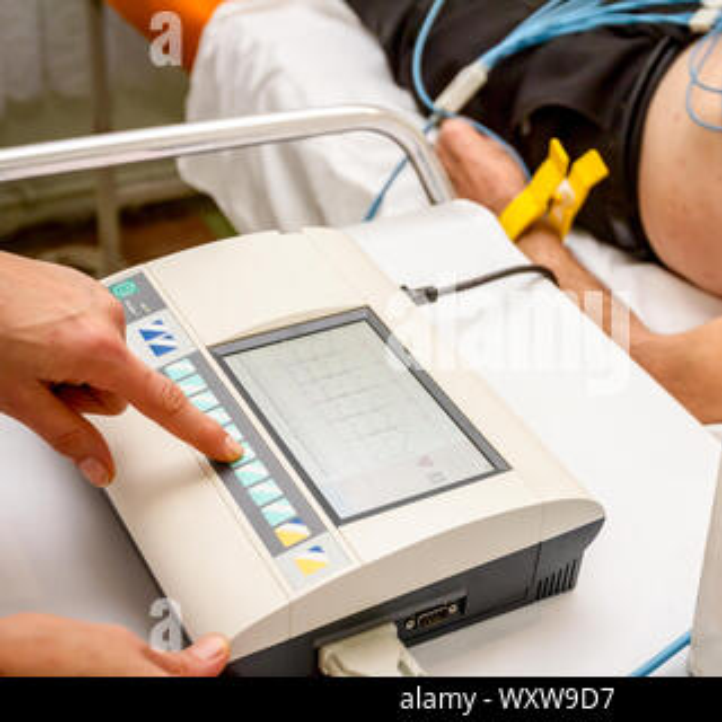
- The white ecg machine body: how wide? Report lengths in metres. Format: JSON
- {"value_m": 0.296}
